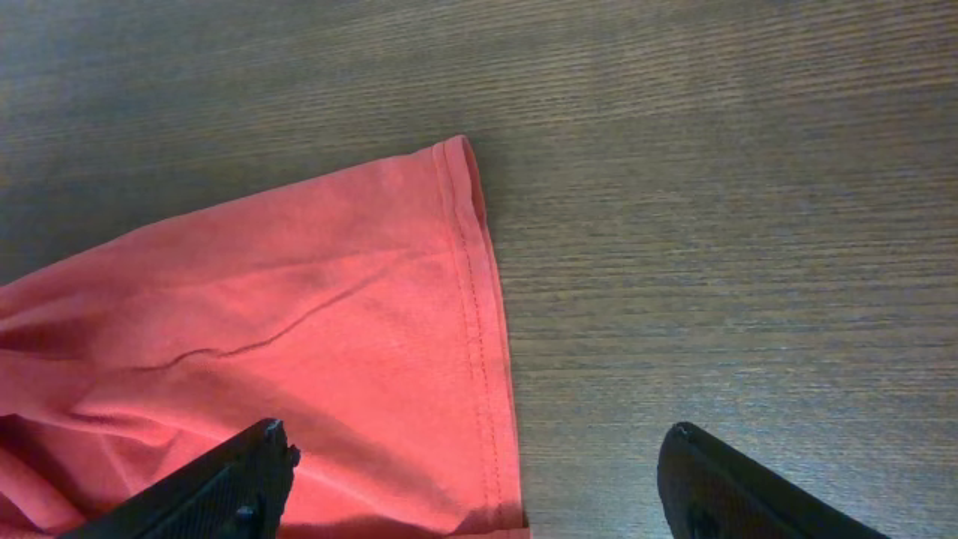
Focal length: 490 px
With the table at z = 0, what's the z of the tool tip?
0.109 m

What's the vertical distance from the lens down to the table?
0.206 m

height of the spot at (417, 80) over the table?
0.000 m

